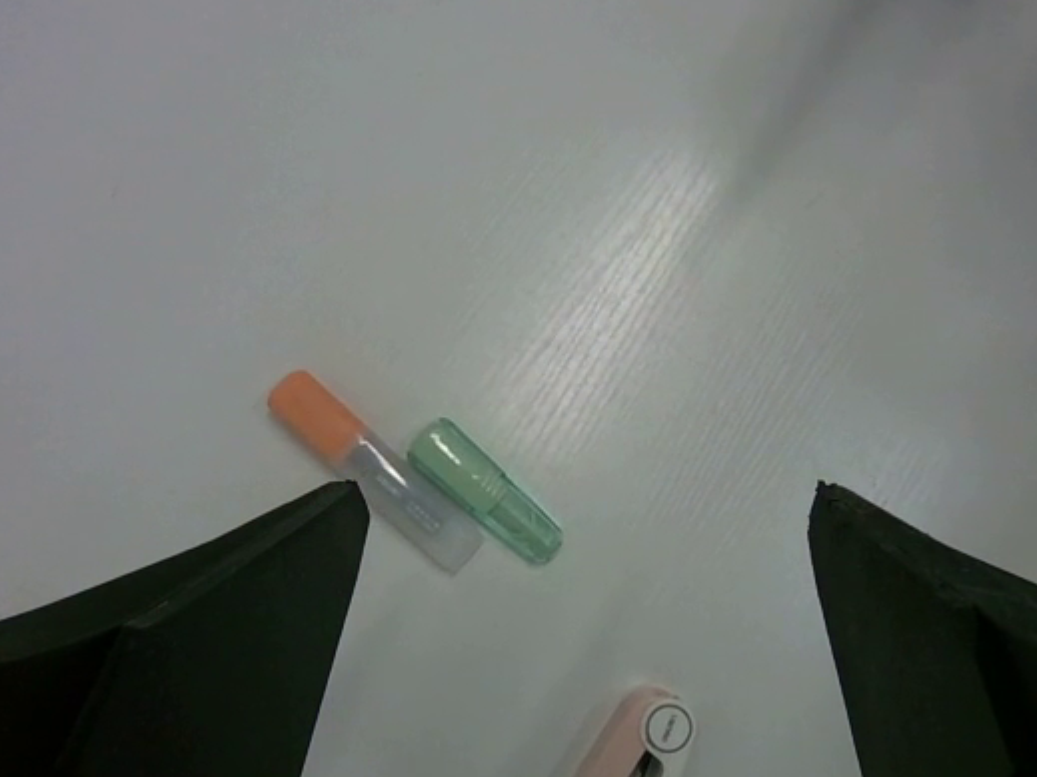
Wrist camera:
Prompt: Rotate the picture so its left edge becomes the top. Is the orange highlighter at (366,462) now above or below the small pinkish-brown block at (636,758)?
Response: above

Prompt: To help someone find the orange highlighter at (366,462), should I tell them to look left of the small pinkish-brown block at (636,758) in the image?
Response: yes

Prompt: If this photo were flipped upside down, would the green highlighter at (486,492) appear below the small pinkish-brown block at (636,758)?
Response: yes

